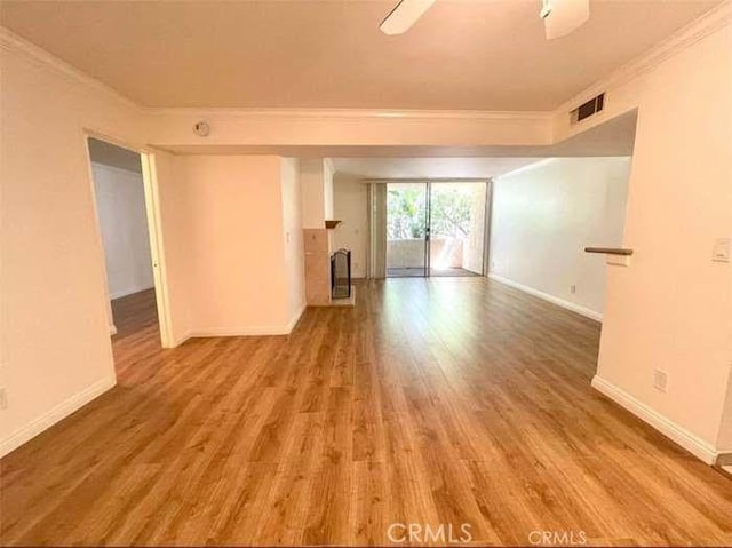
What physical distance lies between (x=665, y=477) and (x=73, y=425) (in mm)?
3378

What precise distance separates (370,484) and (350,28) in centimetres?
236

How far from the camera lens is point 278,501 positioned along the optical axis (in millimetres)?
1505

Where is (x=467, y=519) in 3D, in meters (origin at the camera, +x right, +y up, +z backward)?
(0.43, -1.04, -1.40)

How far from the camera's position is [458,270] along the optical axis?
907cm

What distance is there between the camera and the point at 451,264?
9609 millimetres

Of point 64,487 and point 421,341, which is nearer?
point 64,487

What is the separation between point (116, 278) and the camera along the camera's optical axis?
578 centimetres

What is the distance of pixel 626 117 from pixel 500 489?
2.60 metres

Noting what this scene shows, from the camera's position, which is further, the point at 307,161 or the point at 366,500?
the point at 307,161

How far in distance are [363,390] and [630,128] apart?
2970 mm

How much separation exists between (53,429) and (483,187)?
843cm

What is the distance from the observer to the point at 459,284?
7008 millimetres

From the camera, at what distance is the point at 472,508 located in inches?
57.5

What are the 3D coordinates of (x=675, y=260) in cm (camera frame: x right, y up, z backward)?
(178, 8, -191)

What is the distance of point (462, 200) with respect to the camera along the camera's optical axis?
29.3 ft

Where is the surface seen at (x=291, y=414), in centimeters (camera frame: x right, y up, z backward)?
(-50, -94, -221)

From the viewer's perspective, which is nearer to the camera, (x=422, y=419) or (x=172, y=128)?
(x=422, y=419)

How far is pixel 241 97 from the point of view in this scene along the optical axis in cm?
270

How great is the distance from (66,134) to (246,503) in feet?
8.39

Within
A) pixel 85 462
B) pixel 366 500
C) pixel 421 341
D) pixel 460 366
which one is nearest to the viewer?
pixel 366 500

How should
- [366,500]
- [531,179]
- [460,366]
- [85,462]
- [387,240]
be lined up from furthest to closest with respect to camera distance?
[387,240] → [531,179] → [460,366] → [85,462] → [366,500]

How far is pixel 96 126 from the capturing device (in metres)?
2.45
